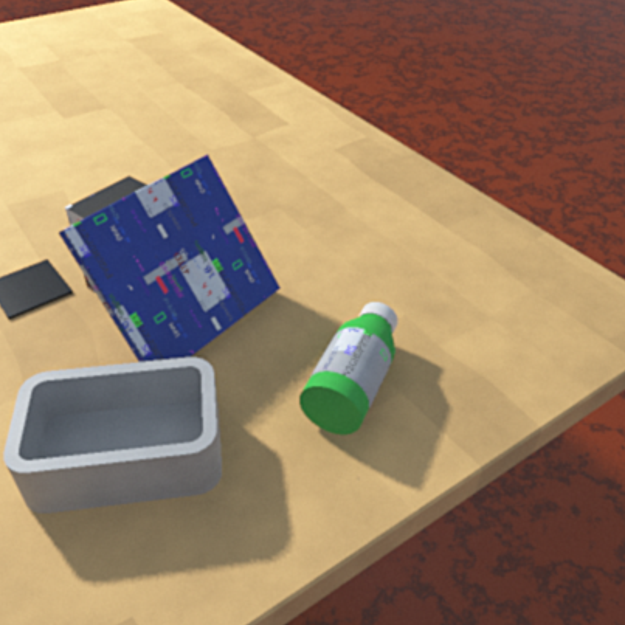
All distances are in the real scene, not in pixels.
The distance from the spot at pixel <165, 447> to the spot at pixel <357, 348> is 5.9 inches.
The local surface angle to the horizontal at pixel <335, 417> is 90 degrees.
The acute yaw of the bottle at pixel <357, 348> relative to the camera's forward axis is 23 degrees.
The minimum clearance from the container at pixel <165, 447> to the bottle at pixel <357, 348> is 2.2 inches.
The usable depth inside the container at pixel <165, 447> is 1.5 inches.
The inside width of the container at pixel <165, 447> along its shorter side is 2.6 inches.
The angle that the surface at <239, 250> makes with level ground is 54 degrees.
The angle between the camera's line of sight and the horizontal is 42 degrees.
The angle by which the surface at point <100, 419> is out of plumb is 89 degrees.
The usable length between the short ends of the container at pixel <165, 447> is 4.4 inches.
